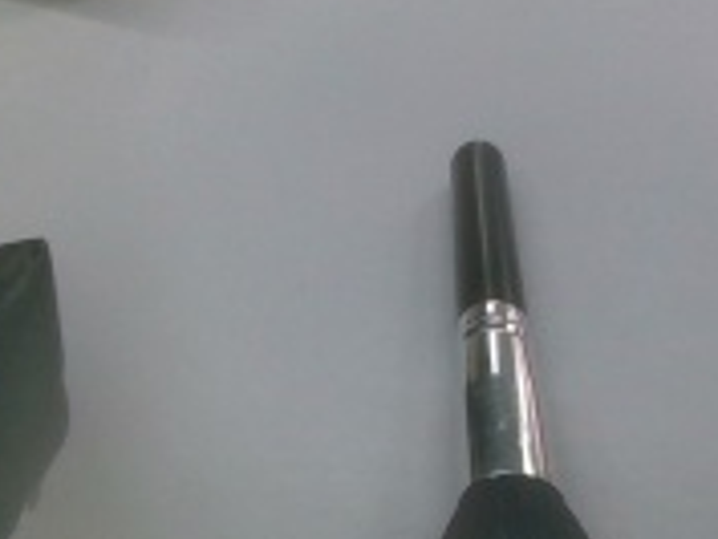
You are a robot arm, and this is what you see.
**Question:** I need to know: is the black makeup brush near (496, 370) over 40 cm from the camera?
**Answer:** No

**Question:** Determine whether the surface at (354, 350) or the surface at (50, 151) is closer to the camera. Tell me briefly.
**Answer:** Looks like the surface at (354, 350).

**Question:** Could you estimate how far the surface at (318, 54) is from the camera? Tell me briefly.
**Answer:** 34.3 cm from the camera.

